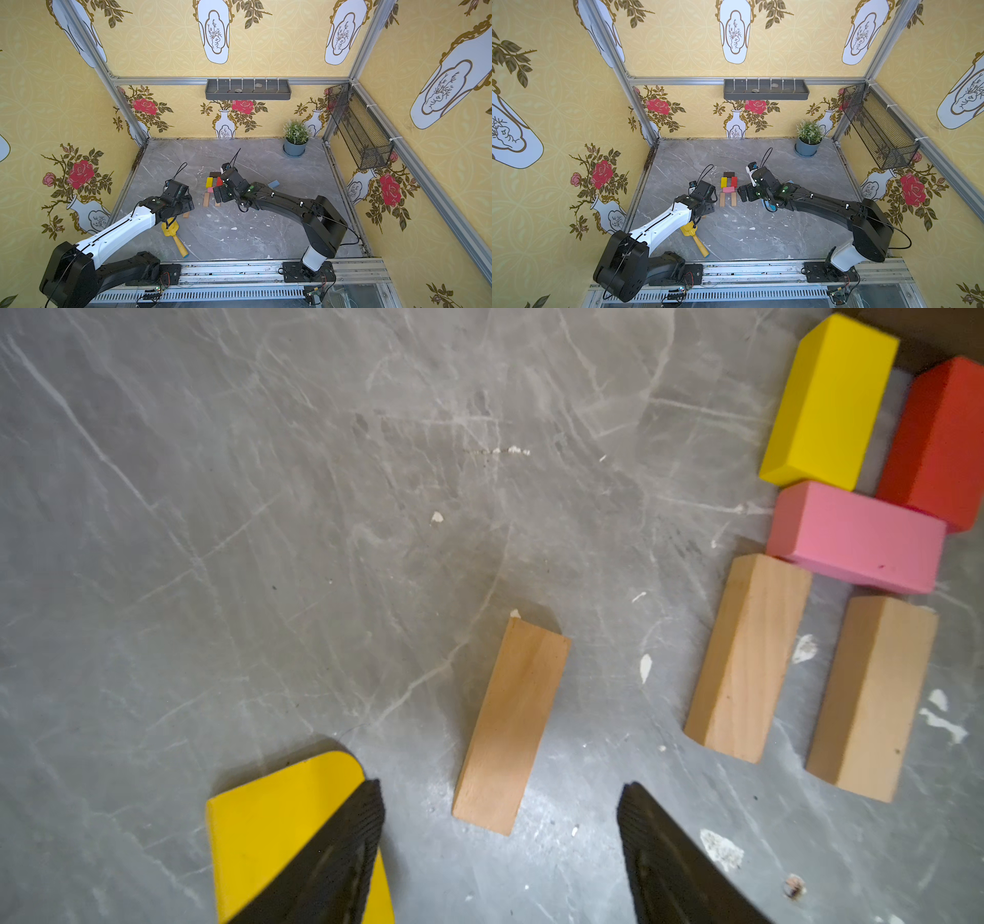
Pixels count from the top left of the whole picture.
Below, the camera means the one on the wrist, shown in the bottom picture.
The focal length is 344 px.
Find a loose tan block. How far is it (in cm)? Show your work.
Pixel: (511, 724)
Endpoints: (479, 826), (541, 627)
Apparent size = √((541 − 479)² + (826 − 627)²) = 208 px
True size ≈ 7.5 cm
Depth = focal length × true size / apparent size = 344 × 7.5 / 208 = 12.4 cm
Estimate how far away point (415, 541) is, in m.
0.14
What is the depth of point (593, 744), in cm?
14.7
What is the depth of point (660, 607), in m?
0.15
